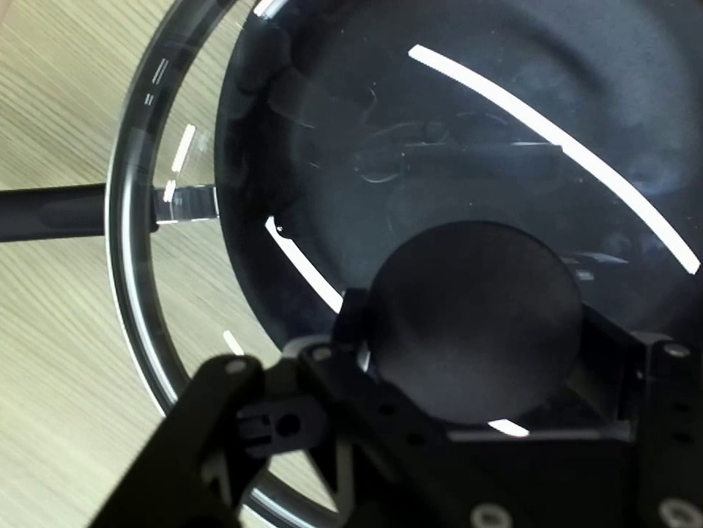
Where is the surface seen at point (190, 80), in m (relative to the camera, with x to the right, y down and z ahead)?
(-0.092, -0.105, 0.307)

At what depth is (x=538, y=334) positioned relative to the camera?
140mm

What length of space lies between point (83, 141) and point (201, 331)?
0.137 m

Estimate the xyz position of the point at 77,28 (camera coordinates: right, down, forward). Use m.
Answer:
(-0.157, -0.136, 0.311)

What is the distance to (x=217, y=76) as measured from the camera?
304 mm

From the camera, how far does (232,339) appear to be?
0.351 m

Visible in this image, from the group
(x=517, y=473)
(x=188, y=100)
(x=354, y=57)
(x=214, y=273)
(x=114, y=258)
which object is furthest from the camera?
(x=214, y=273)

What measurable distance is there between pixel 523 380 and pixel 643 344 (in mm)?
30

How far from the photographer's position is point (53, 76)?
0.321 metres

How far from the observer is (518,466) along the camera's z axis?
91 mm

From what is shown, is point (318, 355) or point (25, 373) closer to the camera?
point (318, 355)

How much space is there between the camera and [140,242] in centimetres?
22.2

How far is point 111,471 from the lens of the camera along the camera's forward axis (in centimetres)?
40.0

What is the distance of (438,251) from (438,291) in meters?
0.011

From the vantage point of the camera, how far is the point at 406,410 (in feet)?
0.316

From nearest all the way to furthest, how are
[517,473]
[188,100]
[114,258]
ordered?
1. [517,473]
2. [114,258]
3. [188,100]

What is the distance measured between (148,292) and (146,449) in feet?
0.465

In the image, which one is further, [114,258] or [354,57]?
[354,57]

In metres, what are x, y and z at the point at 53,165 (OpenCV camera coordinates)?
(-0.185, -0.061, 0.335)

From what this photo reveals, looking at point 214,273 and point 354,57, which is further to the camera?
point 214,273

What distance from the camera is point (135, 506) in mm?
82
